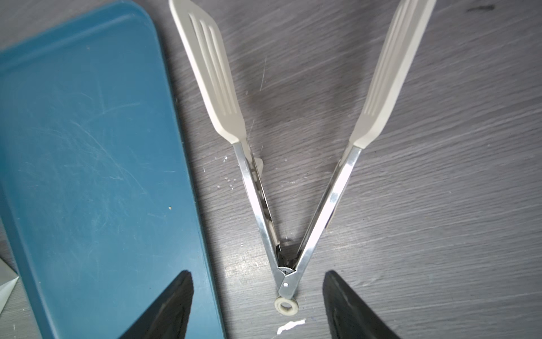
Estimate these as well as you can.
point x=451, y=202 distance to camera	0.159 m.
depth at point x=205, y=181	0.196 m.
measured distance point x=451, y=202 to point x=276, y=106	0.167 m.
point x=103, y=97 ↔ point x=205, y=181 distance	0.135 m.
